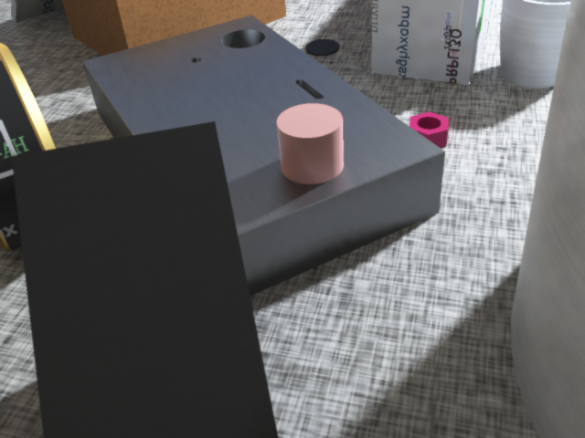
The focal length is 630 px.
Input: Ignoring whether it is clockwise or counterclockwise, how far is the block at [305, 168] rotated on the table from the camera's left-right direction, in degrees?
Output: 61°.
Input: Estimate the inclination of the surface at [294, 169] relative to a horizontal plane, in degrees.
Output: 90°.
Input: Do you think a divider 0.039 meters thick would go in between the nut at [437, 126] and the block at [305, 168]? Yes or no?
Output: No.
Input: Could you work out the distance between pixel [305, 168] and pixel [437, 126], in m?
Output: 0.110 meters.
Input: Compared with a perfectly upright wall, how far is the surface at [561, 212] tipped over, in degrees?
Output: 1°.
